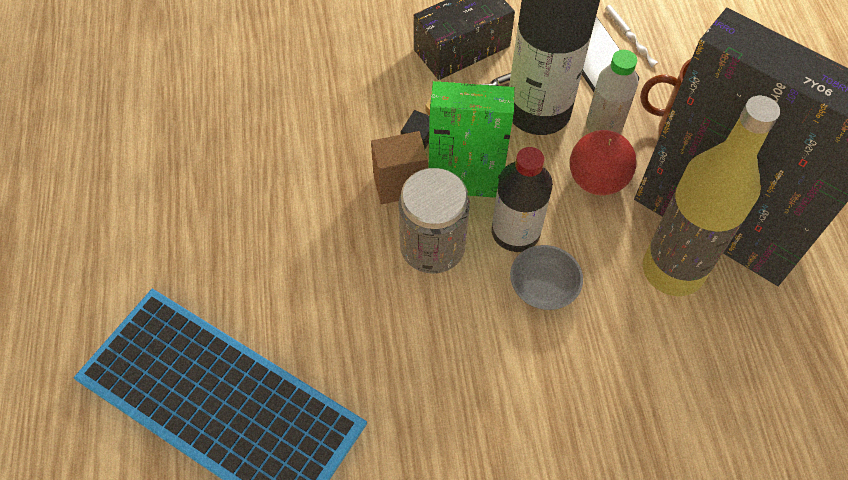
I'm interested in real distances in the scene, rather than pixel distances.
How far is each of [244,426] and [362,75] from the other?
20.20 inches

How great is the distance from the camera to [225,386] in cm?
91.6

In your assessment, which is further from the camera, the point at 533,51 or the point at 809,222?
the point at 533,51

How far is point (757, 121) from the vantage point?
29.45 inches

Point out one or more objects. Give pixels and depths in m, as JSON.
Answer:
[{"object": "keyboard", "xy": [218, 398], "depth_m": 0.913}, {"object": "box", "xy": [396, 163], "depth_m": 0.992}]

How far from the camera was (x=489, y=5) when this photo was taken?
1135 millimetres

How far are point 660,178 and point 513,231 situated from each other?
7.38 inches

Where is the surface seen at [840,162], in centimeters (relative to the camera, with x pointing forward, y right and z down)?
(81.1, 40.1, -7.5)

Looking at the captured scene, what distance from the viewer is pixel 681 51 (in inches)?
46.78

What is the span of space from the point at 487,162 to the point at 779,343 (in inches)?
15.54

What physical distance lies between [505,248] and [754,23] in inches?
14.69

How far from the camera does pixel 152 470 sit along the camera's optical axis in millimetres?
887

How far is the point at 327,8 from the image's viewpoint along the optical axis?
48.23 inches

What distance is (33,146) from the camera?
1097 millimetres

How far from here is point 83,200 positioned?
41.56 inches

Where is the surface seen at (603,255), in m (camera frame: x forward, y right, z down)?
(1.022, 0.218, 0.019)

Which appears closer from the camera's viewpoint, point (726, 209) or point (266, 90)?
point (726, 209)

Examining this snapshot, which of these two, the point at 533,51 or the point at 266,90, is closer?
the point at 533,51
